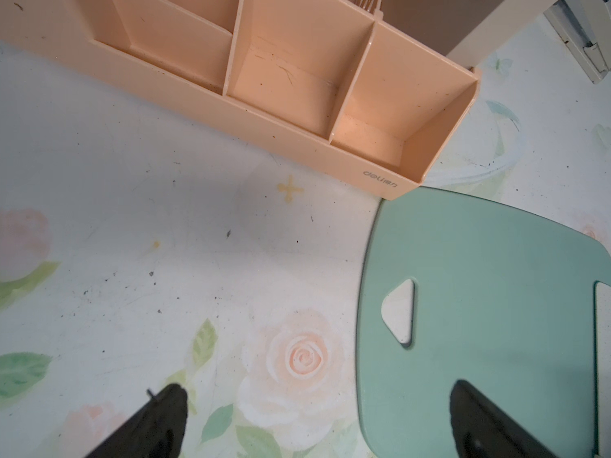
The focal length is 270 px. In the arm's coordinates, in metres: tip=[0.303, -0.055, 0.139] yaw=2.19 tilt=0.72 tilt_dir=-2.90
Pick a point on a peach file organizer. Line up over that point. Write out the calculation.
Peach file organizer: at (273, 54)
Where the gripper would land: (269, 323)
Offset right in the picture ~ -0.008 m
Offset up in the picture ~ 0.195 m
Picture right, in the arm's axes = (cos(yaw), sin(yaw)) = (cos(2.19), sin(2.19)) = (-0.580, 0.814)
Picture up, in the arm's axes = (-sin(yaw), cos(yaw)) = (-0.814, -0.580)
Move = offset right * picture right + offset up * picture up = -0.008 * (-0.580, 0.814) + 0.195 * (-0.814, -0.580) = (-0.154, -0.120) m
Target = tip + move = (0.303, -0.055) + (-0.154, -0.120) = (0.149, -0.175) m
Distance to move = sqrt((-0.154)**2 + (-0.120)**2) = 0.195 m
Lined up already (within 0.02 m)? 0.195 >= 0.02, so no
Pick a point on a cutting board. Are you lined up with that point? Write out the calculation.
Cutting board: at (505, 272)
Where the gripper would land: (269, 323)
Offset right in the picture ~ 0.253 m
Offset up in the picture ~ 0.038 m
Picture right, in the arm's axes = (cos(yaw), sin(yaw)) = (cos(2.19), sin(2.19)) = (-0.580, 0.814)
Picture up, in the arm's axes = (-sin(yaw), cos(yaw)) = (-0.814, -0.580)
Move = offset right * picture right + offset up * picture up = 0.253 * (-0.580, 0.814) + 0.038 * (-0.814, -0.580) = (-0.178, 0.184) m
Target = tip + move = (0.303, -0.055) + (-0.178, 0.184) = (0.125, 0.129) m
Distance to move = sqrt((-0.178)**2 + 0.184**2) = 0.256 m
Lined up (within 0.02 m)? 0.256 >= 0.02, so no
